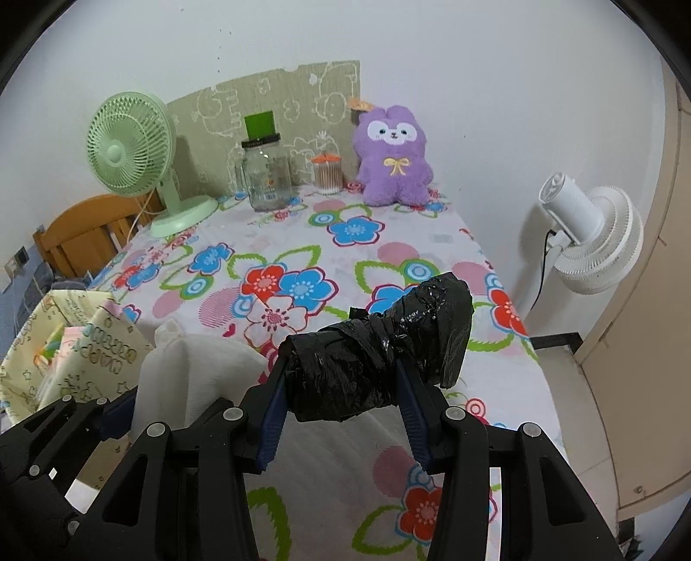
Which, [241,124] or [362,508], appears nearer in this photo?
[362,508]

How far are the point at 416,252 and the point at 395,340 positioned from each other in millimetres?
241

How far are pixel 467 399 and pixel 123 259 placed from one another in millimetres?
618

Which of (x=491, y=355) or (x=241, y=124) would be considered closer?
(x=491, y=355)

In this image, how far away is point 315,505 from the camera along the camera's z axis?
0.432 ft

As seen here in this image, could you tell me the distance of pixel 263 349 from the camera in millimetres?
233

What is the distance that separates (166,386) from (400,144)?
0.467m

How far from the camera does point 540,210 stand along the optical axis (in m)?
0.555

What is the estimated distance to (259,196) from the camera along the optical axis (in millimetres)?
440

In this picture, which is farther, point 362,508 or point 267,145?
point 267,145

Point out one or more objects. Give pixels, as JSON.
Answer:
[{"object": "white fan", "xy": [592, 233]}]

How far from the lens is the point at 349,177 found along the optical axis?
555 mm

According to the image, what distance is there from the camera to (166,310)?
0.281 m

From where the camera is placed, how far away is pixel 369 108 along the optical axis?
43.0 centimetres

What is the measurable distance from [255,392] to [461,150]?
0.614 metres

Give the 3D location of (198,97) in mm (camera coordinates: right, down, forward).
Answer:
(-330, -452, 412)

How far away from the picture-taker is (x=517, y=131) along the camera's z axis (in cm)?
43.2

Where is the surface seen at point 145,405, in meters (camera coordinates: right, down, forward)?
(-0.102, 0.056, 0.100)
